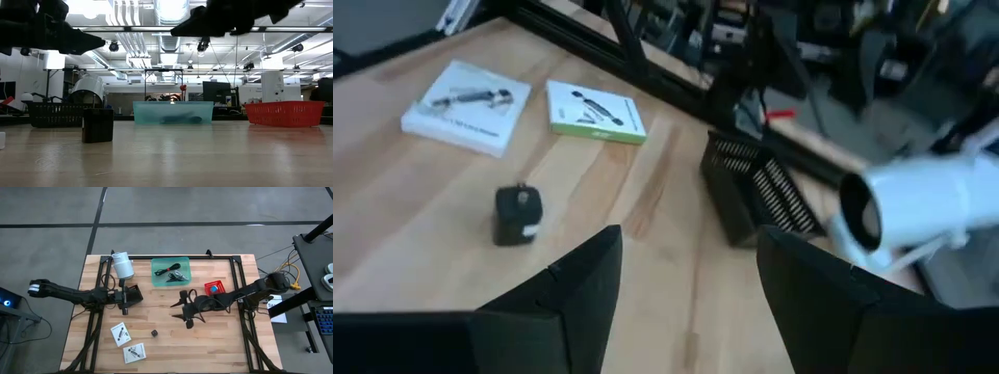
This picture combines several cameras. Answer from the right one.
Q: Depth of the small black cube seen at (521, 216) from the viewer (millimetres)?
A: Maybe 250 mm.
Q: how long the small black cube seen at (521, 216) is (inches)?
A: It measures roughly 1.9 in.
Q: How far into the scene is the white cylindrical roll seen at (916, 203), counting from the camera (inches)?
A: Depth: 14.9 in.
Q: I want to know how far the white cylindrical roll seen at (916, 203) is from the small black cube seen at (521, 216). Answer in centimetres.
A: Looks like 41.0 cm.
